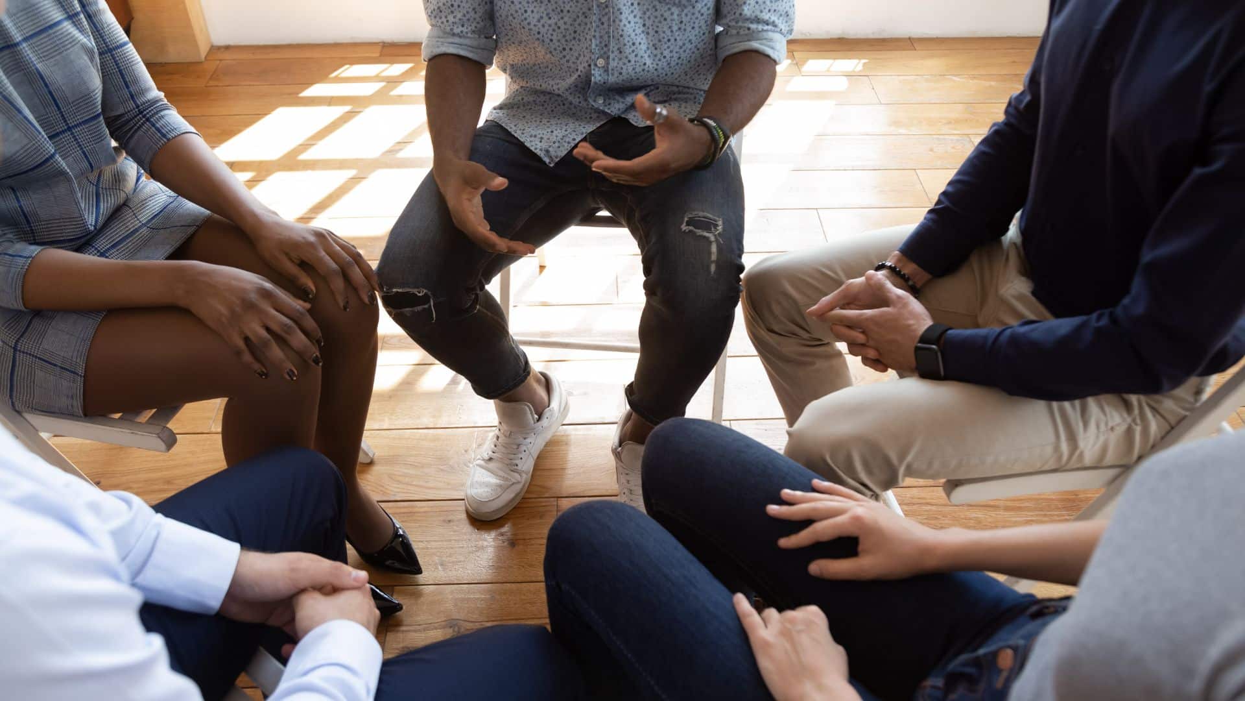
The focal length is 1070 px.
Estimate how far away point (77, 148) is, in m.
1.458
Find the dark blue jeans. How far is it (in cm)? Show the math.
Pixel: (732, 546)
Edges: (549, 546), (1027, 644)
Span in the image = √((1027 − 549)² + (644 − 546)²) = 488 px
Real span ≈ 51.8 cm
Distance from the camera = focal length × real span ÷ span in the image = 1070 × 51.8 ÷ 488 = 113.6 cm
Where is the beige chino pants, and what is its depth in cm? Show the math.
Pixel: (919, 405)
Edges: (747, 327), (1158, 439)
Span in the image = √((1158 − 747)² + (439 − 327)²) = 426 px
Real span ≈ 54.7 cm
Distance from the camera = focal length × real span ÷ span in the image = 1070 × 54.7 ÷ 426 = 137.4 cm
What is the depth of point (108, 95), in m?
1.511
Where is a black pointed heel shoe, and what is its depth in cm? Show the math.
Pixel: (393, 552)
Edges: (347, 538), (422, 568)
Span in the image = √((422 − 347)² + (568 − 538)²) = 81 px
Real span ≈ 12.9 cm
Distance from the camera = focal length × real span ÷ span in the image = 1070 × 12.9 ÷ 81 = 170.4 cm
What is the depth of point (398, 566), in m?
1.717
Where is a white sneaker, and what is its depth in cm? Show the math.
Pixel: (512, 453)
Edges: (473, 516), (557, 378)
Span in the image = √((557 − 473)² + (516 − 378)²) = 162 px
Real span ≈ 28.2 cm
Distance from the camera = focal length × real span ÷ span in the image = 1070 × 28.2 ÷ 162 = 186.3 cm
